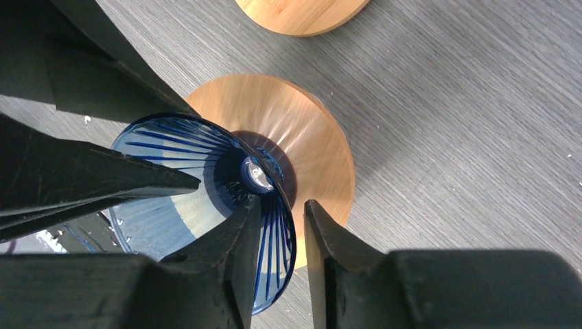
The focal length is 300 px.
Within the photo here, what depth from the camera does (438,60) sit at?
20.3 centimetres

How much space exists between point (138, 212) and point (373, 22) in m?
0.196

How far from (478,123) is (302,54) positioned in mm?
138

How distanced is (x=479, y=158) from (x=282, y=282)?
0.566 feet

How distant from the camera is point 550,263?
3.4 centimetres

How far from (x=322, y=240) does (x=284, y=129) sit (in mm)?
79

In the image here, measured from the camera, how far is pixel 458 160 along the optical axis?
217mm

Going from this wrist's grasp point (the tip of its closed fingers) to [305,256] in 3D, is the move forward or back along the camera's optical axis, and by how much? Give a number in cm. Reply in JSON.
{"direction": "forward", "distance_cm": 2.2}

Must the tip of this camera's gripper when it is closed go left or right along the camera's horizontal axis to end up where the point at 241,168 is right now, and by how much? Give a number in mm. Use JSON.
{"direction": "left", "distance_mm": 27}

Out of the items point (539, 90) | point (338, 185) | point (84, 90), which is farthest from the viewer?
point (539, 90)

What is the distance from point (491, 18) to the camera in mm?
186

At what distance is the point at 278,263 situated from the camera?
13.8cm

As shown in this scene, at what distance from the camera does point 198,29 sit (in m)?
0.258

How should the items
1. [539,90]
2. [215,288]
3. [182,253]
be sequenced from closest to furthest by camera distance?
[215,288], [182,253], [539,90]

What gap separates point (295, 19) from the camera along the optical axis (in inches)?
8.01

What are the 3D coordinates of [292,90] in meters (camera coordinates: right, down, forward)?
(0.003, -0.038, 0.148)

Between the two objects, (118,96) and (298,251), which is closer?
(118,96)

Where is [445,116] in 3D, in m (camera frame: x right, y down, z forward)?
(0.113, -0.037, 0.211)

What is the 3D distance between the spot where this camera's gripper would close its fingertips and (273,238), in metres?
0.020

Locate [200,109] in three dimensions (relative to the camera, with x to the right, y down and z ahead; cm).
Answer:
(-5.0, -3.4, 16.9)

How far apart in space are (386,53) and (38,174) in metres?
0.212

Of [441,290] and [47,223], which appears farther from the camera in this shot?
[47,223]

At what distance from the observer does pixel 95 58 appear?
9.2 cm

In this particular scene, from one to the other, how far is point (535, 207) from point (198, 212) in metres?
0.232

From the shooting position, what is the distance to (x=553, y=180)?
20.0 centimetres

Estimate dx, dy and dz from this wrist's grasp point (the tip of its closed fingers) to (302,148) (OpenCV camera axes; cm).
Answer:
(1.1, -2.8, 0.5)

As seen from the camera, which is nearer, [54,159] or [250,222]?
[54,159]
